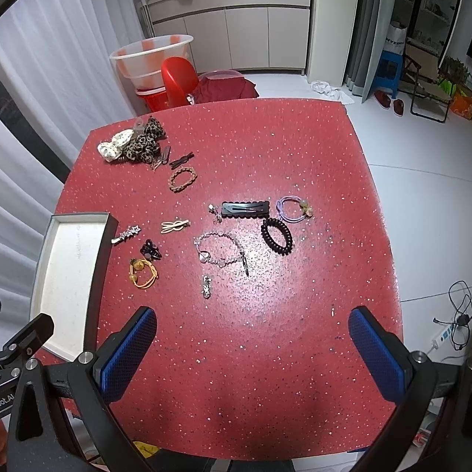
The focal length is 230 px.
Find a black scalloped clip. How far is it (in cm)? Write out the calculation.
Location: (230, 209)
Endpoints: (221, 209), (269, 209)
Size in the image = 269 − 221 = 48 px
Physical size ≈ 8.1 cm
Distance from the camera = focal length × physical size ÷ size in the image = 230 × 8.1 ÷ 48 = 38.8 cm
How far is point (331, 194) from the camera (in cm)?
38.6
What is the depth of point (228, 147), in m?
0.441
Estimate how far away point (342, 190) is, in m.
0.389
